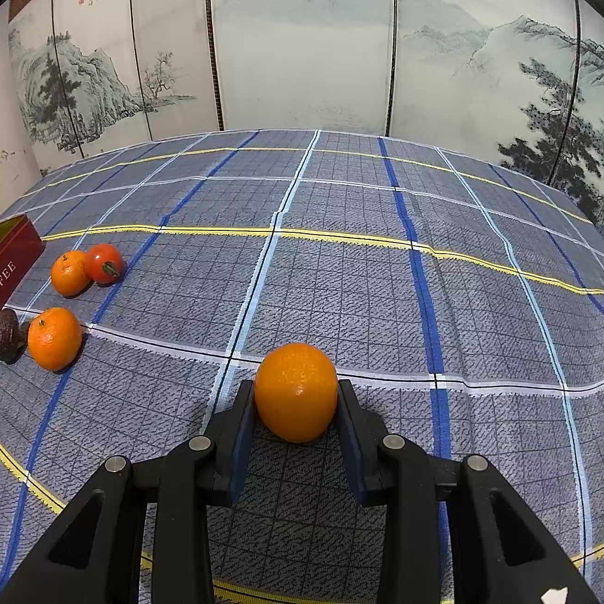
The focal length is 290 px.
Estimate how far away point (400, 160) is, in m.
0.329
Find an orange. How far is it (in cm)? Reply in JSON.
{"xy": [296, 391], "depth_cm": 9.9}
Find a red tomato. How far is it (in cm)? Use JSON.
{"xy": [104, 263], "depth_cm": 16.8}
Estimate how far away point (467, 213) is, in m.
0.241
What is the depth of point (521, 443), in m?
0.100
